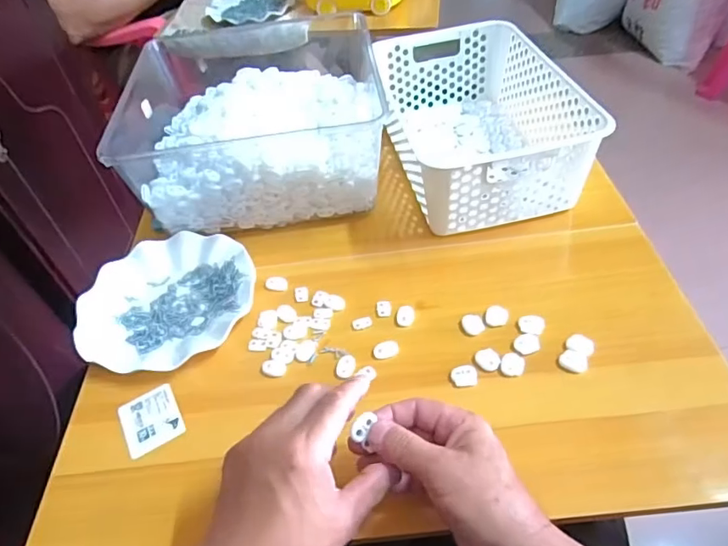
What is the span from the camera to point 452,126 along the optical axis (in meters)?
0.736

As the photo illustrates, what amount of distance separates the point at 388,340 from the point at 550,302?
16.5 cm

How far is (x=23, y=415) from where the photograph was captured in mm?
787

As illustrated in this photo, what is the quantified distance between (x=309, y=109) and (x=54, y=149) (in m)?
0.542

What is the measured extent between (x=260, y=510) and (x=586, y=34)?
7.148 ft

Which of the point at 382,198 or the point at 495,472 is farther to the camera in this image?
the point at 382,198

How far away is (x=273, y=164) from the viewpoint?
552 mm

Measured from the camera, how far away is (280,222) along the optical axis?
62.5 centimetres

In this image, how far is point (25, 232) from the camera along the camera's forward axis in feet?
2.652

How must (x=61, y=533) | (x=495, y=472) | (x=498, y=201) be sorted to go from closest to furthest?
(x=495, y=472) < (x=61, y=533) < (x=498, y=201)

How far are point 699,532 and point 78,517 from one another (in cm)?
92.7

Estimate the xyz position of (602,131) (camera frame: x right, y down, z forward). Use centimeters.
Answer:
(24.2, -14.3, 52.1)

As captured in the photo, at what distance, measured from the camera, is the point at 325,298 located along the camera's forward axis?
54.7 centimetres

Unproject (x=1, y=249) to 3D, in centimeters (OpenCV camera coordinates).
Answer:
(-55.1, -3.5, 78.0)

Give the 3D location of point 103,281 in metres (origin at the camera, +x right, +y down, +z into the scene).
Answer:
(-0.290, 0.010, 0.574)

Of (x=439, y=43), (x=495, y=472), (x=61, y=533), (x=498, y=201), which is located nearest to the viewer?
(x=495, y=472)

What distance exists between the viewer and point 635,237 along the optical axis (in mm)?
569

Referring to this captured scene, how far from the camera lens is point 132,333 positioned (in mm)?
534

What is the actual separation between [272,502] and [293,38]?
964mm

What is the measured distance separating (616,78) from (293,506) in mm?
2153

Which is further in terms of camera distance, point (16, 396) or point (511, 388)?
point (16, 396)

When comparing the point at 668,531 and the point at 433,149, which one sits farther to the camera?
the point at 668,531

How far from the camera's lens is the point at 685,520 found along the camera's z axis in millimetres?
866
